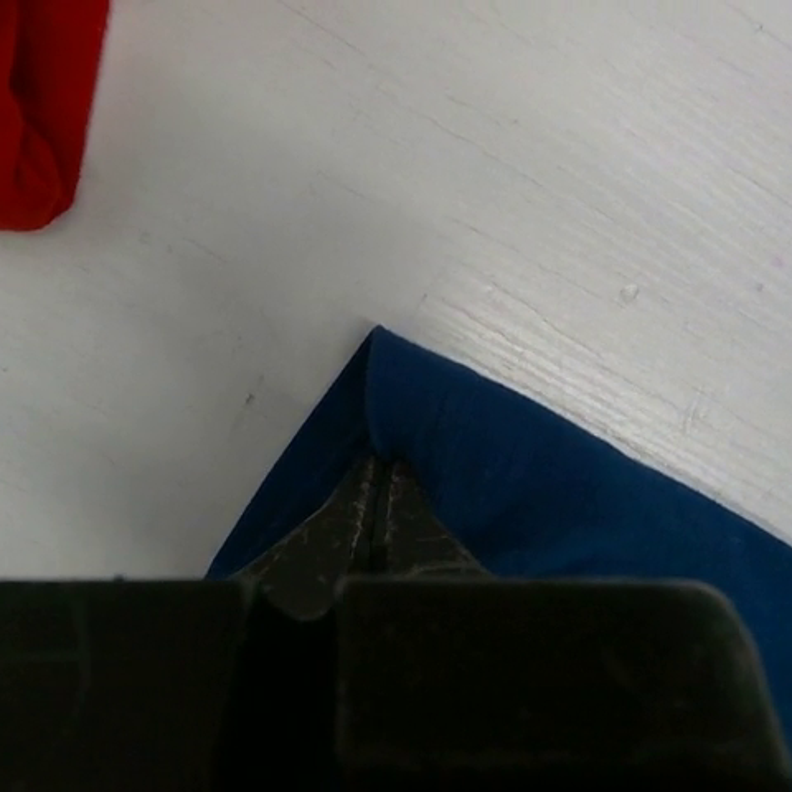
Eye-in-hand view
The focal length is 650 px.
Prompt: Give the depth of the blue cloth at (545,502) relative to the camera. Answer in cm. Leave out the unit.
Response: 15.1

Prompt: Test item: indicate whether the blue cloth is located left or right of the gripper.
Response: right

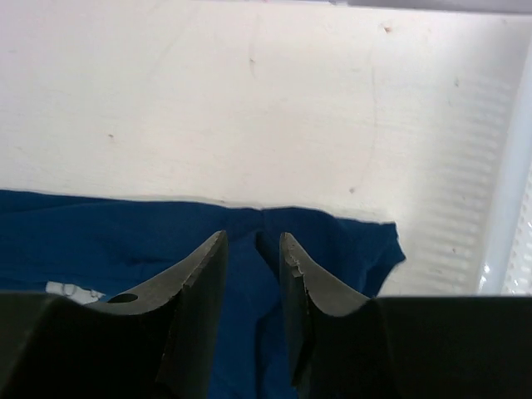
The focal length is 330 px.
Prompt: Give the depth of the blue cloth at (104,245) relative to the camera. Answer in cm. Leave out the unit.
Response: 33.5

Prompt: Test item: indicate whether the blue cloth is located left or right of the gripper.
Response: left

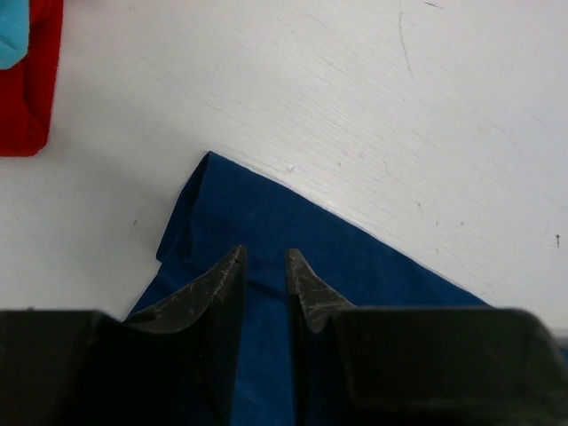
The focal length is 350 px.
Prompt: Give the depth of the blue cloth at (14,37) relative to the camera. Answer in cm. Leave out the unit.
Response: 12.7

Prompt: Test item: indicate whether the blue cloth at (14,37) is located left or right of the gripper.
Response: left

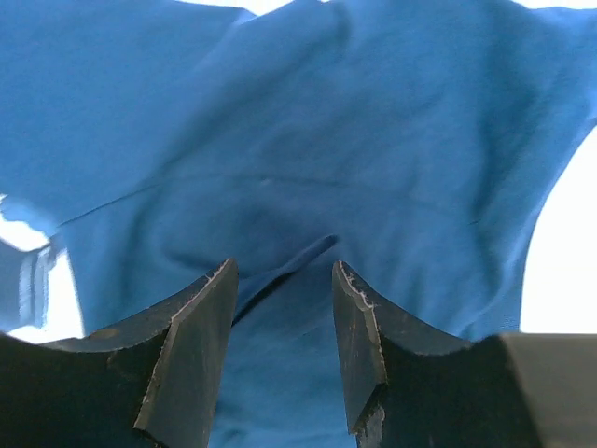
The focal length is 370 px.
Prompt: Give the depth of the blue cloth at (396,139) relative to the camera. Answer in cm. Leave out the unit.
Response: 15.7

Prompt: Test item: indicate whether the blue cloth at (396,139) is located left or right of the gripper.
Response: right

